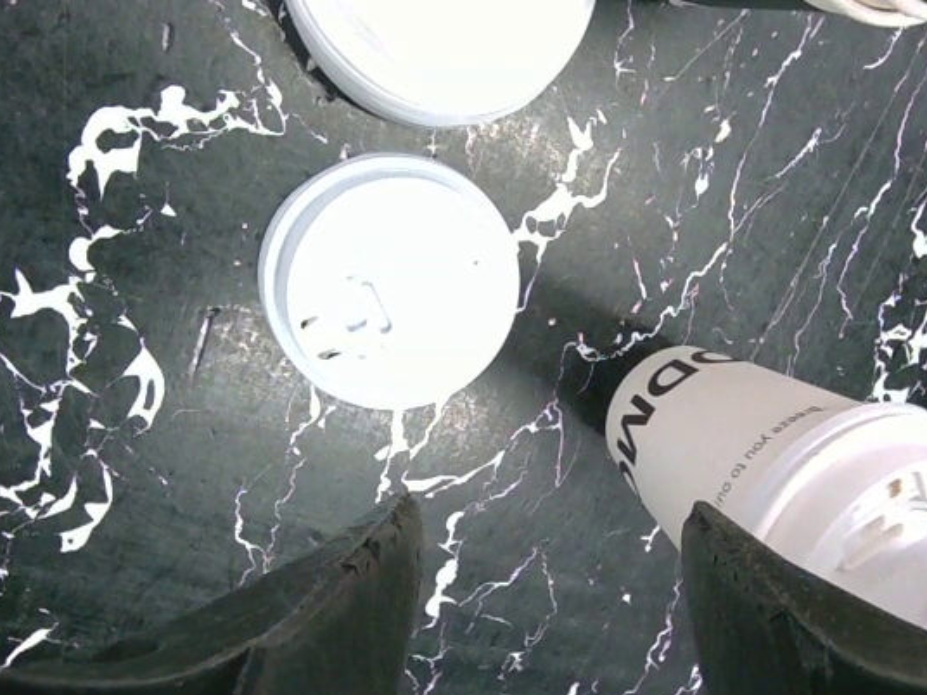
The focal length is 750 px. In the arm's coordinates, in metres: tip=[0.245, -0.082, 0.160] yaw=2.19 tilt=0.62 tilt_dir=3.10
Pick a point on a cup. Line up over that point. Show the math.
Cup: pixel (846, 476)
Where the gripper would land: (400, 336)
Error right in the picture ≈ 0.094 m
Error up in the picture ≈ -0.018 m
Picture right, in the arm's axes = (cos(yaw), sin(yaw)) = (cos(2.19), sin(2.19)) = (-0.580, 0.814)
Picture up, in the arm's axes = (-sin(yaw), cos(yaw)) = (-0.814, -0.580)
Move = error right * picture right + error up * picture up = 0.094 * (-0.580, 0.814) + (-0.018) * (-0.814, -0.580) = (-0.040, 0.087) m
New position = tip + move = (0.245, -0.082) + (-0.040, 0.087) = (0.205, 0.005) m
Length of the move = sqrt((-0.040)^2 + 0.087^2) = 0.096 m
Lined up already (within 0.02 m)? 0.096 >= 0.02, so no
